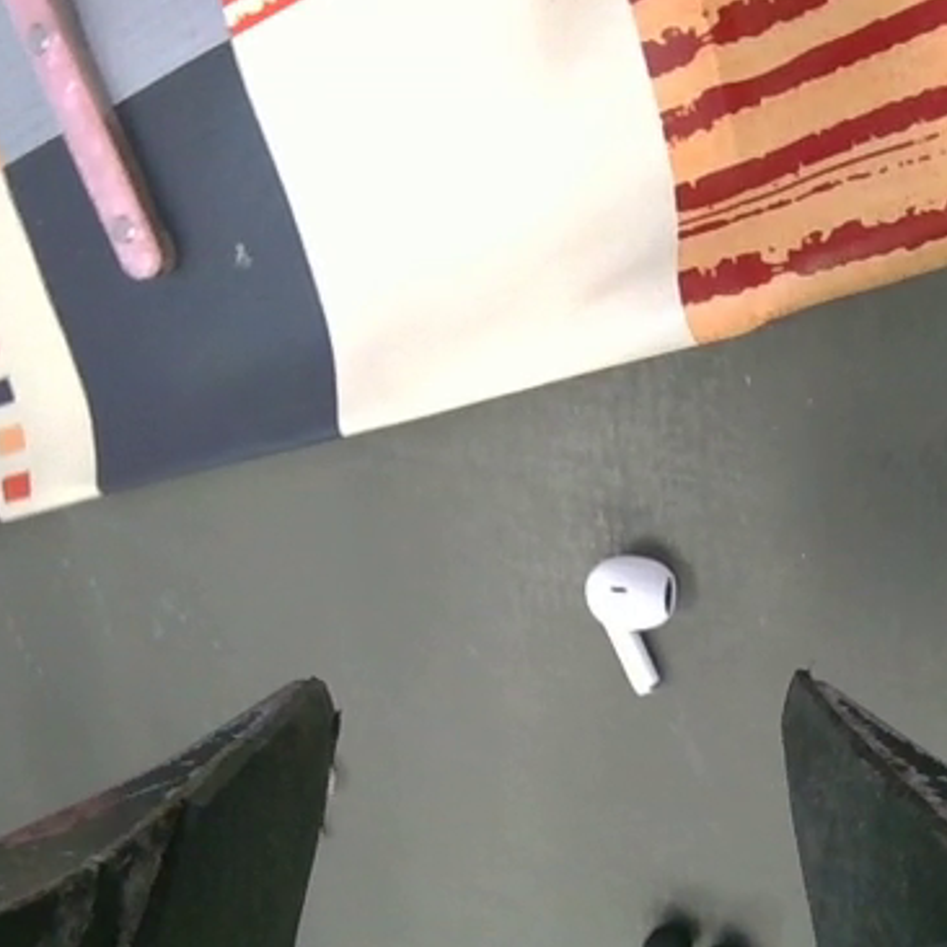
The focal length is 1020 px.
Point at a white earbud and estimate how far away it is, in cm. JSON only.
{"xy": [627, 591], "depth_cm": 20.6}
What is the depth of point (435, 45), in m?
0.20
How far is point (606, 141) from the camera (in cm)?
18.6
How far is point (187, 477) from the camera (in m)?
0.27
